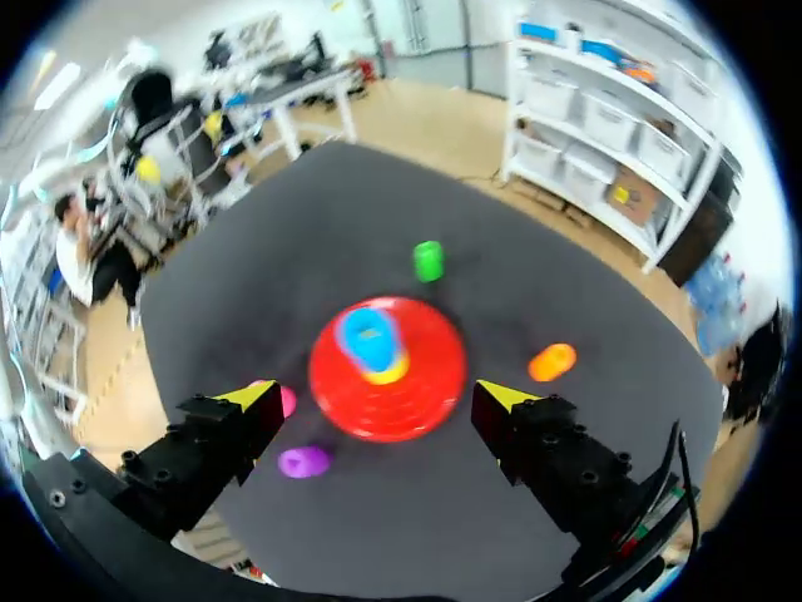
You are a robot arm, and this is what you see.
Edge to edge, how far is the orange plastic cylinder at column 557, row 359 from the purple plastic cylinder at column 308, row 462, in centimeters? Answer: Around 24.5 cm.
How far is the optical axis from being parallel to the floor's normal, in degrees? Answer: Around 29 degrees.
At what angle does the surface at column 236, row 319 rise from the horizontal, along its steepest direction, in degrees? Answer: Around 0 degrees.
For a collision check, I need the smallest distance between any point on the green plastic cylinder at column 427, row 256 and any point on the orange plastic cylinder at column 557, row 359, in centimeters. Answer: Around 16.0 cm.
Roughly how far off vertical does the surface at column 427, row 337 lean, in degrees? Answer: Around 87 degrees.
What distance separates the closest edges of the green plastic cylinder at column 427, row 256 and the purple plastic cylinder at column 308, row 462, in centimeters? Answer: Around 24.3 cm.
